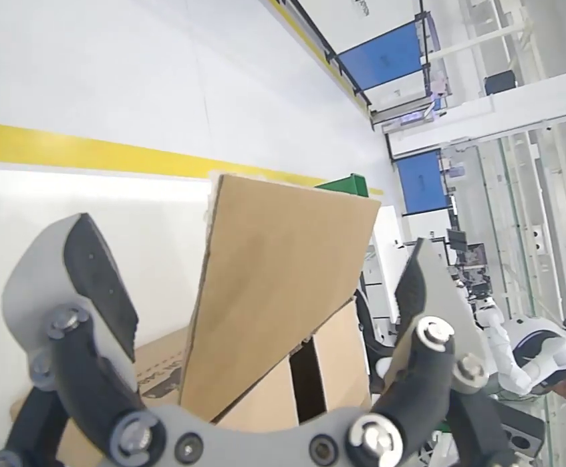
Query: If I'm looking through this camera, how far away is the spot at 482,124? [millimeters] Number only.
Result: 4802
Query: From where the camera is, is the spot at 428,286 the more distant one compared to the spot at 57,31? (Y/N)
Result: N
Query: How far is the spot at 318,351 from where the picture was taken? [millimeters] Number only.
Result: 293
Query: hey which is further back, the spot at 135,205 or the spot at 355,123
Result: spot at 355,123
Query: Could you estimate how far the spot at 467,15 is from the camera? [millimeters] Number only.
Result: 5077
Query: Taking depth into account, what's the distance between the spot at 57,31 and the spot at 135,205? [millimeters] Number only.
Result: 1001
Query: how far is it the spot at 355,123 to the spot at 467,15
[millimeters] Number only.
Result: 2768
